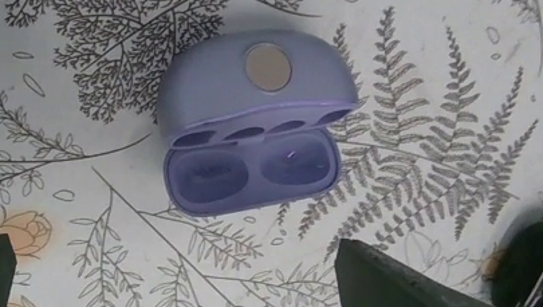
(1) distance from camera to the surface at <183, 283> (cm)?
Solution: It's 22 centimetres away.
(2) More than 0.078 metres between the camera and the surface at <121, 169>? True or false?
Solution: True.
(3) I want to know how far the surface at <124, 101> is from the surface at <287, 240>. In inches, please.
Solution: ~4 inches
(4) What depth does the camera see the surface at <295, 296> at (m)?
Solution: It's roughly 0.25 metres from the lens.
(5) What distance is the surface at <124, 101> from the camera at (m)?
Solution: Close to 0.18 metres.
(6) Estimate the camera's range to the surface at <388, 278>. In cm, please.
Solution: Somewhere near 12 centimetres.
